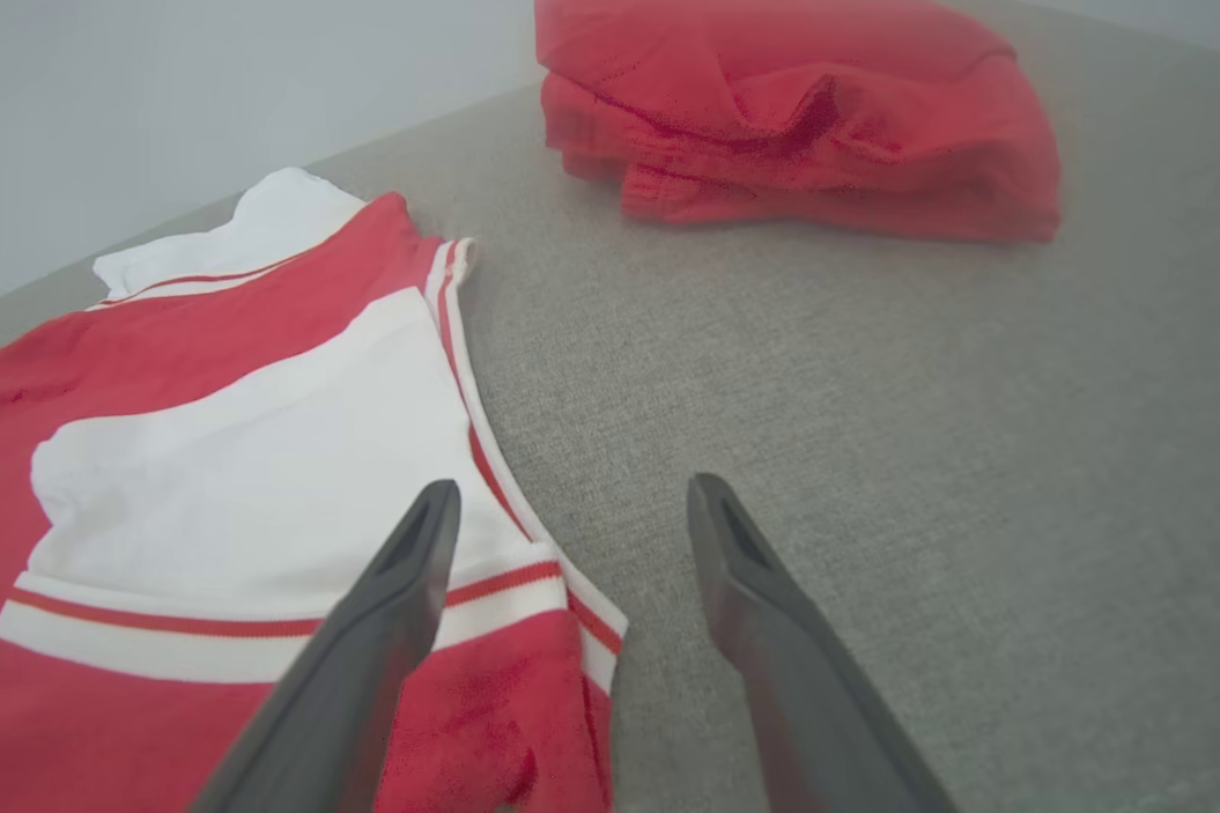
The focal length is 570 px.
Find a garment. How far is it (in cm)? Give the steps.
Location: (820, 100)
Opposite edges: (543, 88), (1046, 118)
Apparent size = √((1046 - 543)² + (118 - 88)²) = 504 px
True size ≈ 14.8 cm
Depth = focal length · true size / apparent size = 570 · 14.8 / 504 = 16.7 cm
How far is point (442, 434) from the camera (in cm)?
15.5
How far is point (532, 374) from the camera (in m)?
0.17
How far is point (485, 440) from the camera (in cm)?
15.1
